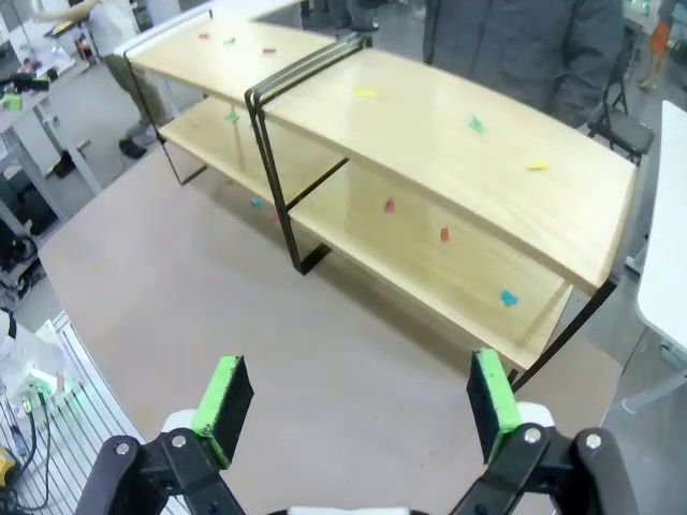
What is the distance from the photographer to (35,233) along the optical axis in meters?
1.898

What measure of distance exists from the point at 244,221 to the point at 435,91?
1.603 ft

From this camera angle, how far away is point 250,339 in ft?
2.063

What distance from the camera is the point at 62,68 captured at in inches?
57.90

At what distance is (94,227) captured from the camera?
0.807m

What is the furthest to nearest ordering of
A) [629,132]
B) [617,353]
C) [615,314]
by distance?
1. [629,132]
2. [615,314]
3. [617,353]

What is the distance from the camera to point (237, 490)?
0.488 meters

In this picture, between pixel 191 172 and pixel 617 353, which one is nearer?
pixel 191 172

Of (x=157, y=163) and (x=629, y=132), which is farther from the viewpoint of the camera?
(x=629, y=132)

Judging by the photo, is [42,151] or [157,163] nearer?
[157,163]

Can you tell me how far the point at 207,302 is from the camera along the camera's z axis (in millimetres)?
675

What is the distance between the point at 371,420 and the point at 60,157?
3.049m

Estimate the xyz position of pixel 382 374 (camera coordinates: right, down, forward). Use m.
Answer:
(0.059, 0.170, 0.581)

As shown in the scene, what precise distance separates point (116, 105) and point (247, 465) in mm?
3307

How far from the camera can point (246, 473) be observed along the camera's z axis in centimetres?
50.2

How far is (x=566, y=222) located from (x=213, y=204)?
0.711 meters

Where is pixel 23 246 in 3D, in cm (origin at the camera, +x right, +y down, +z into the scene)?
(-179.8, -10.4, 163.8)

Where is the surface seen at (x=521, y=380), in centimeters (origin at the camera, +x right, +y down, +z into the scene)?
(21.2, 13.9, 41.9)

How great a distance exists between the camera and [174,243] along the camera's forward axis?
76.1 cm

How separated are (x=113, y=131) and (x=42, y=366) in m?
2.443

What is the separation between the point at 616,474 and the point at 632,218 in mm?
294

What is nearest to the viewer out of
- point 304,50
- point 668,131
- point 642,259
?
point 304,50

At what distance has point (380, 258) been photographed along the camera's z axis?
511 mm
